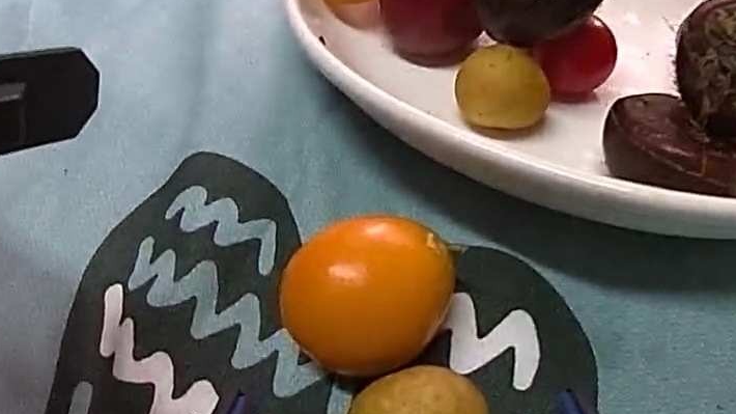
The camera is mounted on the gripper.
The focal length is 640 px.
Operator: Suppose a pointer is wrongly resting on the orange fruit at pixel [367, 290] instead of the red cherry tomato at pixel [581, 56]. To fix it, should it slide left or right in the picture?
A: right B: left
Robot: A
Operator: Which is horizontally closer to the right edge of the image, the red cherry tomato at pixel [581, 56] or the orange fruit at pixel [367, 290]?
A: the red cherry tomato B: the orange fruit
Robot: A
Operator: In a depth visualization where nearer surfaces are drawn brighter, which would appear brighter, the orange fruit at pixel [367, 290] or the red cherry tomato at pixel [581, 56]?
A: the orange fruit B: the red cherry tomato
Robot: A
